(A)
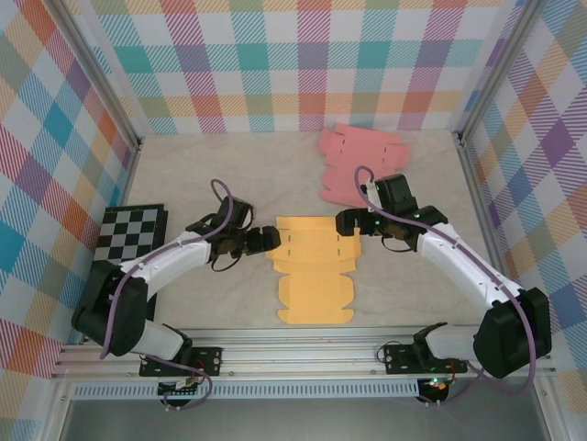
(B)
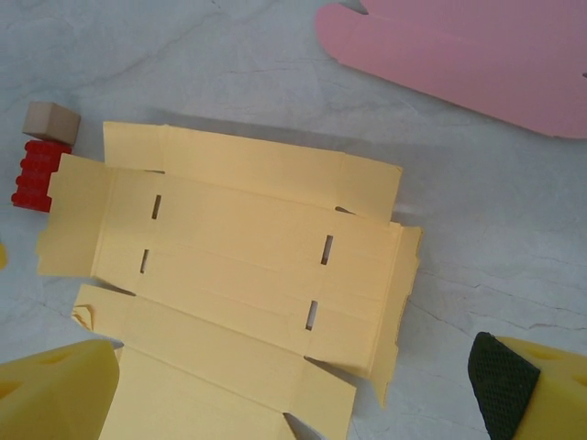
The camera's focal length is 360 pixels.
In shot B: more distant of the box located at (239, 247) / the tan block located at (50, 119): the tan block
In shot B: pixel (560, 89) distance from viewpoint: 0.217 m
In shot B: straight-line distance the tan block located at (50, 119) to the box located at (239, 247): 0.211 m
